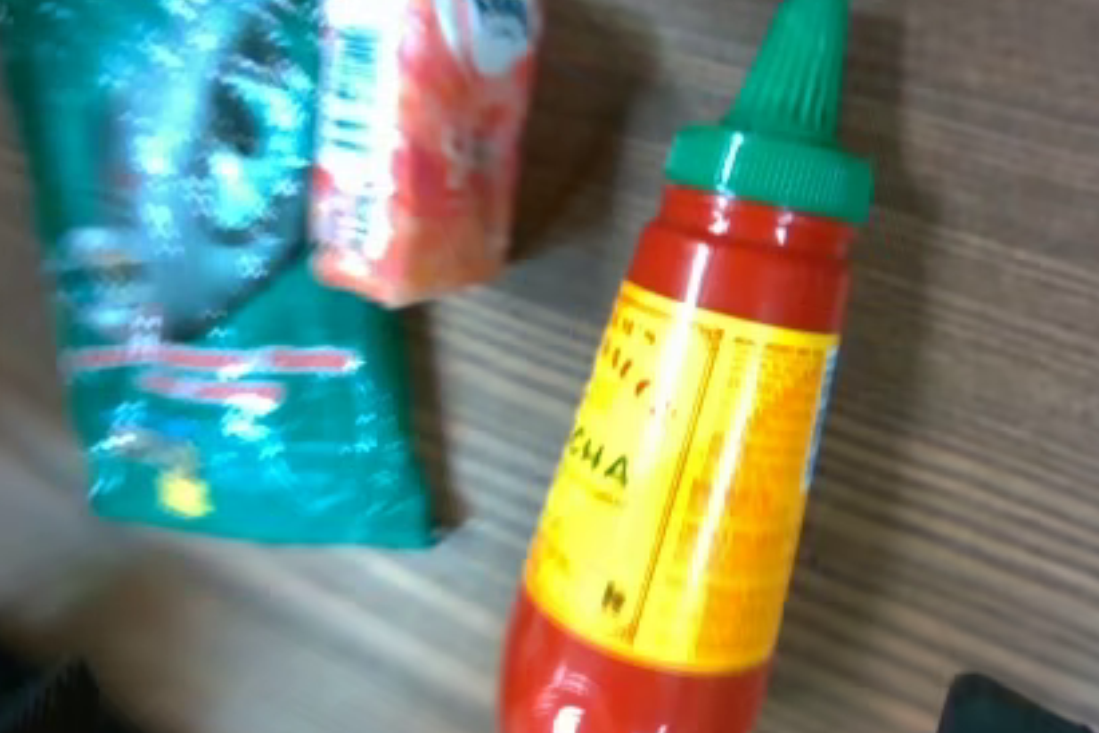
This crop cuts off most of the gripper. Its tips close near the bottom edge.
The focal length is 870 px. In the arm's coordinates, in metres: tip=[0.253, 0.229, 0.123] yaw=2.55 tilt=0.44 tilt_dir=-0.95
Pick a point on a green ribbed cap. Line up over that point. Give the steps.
Green ribbed cap: pixel (768, 159)
Going straight down, the gripper lands at: (692, 469)
Error right in the image ≈ 0.008 m
Error up in the image ≈ 0.058 m
Image right, in the arm's axes = (cos(yaw), sin(yaw)) = (cos(2.55), sin(2.55)) = (-0.830, 0.558)
Image up, in the arm's axes = (-sin(yaw), cos(yaw)) = (-0.558, -0.830)
Move = error right * image right + error up * image up = 0.008 * (-0.830, 0.558) + 0.058 * (-0.558, -0.830) = (-0.039, -0.044) m
Goal = tip + move = (0.253, 0.229) + (-0.039, -0.044) = (0.214, 0.185) m
Distance to move = sqrt((-0.039)^2 + (-0.044)^2) = 0.059 m
Already lined up (within 0.02 m)? 0.059 >= 0.02, so no
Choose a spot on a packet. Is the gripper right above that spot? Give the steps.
Packet: pixel (429, 38)
Going straight down, the gripper lands at: (692, 469)
Error right in the image ≈ -0.054 m
Error up in the image ≈ 0.079 m
Image right, in the arm's axes = (cos(yaw), sin(yaw)) = (cos(2.55), sin(2.55)) = (-0.830, 0.558)
Image up, in the arm's axes = (-sin(yaw), cos(yaw)) = (-0.558, -0.830)
Move = error right * image right + error up * image up = -0.054 * (-0.830, 0.558) + 0.079 * (-0.558, -0.830) = (0.001, -0.096) m
Goal = tip + move = (0.253, 0.229) + (0.001, -0.096) = (0.254, 0.133) m
Distance to move = sqrt(0.001^2 + (-0.096)^2) = 0.096 m
Lined up (within 0.02 m)? 0.096 >= 0.02, so no
